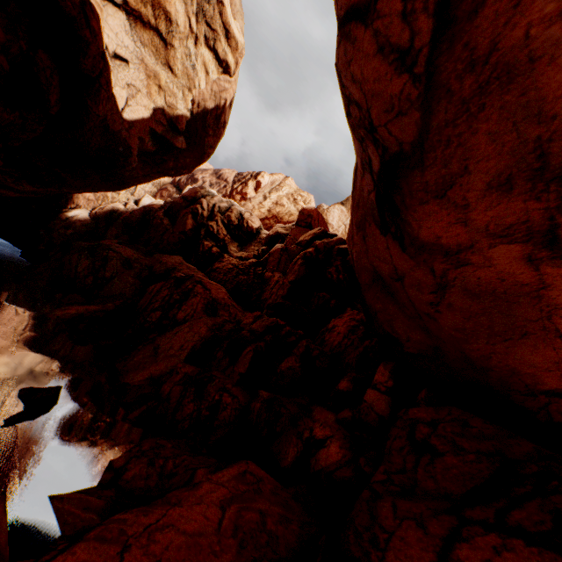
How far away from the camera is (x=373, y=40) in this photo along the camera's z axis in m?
4.83

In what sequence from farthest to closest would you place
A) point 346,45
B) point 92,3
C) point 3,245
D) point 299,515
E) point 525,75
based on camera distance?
point 3,245, point 92,3, point 299,515, point 346,45, point 525,75

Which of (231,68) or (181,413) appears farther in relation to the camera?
(231,68)

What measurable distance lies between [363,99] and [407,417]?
858cm

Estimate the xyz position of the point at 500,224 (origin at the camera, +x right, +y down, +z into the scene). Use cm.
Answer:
(413, -107, 530)

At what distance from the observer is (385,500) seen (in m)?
6.28

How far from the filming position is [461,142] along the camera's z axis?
184 inches

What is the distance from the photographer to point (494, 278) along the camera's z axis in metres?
6.12

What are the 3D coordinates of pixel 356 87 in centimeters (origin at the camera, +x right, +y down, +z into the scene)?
(153, -394, 572)

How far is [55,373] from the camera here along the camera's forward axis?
1423 centimetres

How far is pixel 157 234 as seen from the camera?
107ft

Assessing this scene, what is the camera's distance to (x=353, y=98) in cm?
600

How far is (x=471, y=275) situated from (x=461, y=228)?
1.32m

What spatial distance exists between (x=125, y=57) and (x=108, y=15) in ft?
5.11

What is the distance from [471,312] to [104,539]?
10.9 meters

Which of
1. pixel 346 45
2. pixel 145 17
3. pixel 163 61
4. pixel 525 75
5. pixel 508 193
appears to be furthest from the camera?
pixel 163 61

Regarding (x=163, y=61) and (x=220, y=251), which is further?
(x=220, y=251)

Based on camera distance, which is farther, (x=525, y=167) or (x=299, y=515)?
(x=299, y=515)

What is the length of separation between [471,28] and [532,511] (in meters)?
7.59

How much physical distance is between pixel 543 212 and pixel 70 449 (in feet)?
50.3

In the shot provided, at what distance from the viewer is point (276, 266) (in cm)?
2891

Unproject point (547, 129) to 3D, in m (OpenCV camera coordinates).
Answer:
(3.70, -2.10, 3.90)

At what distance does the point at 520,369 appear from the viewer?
6.77m
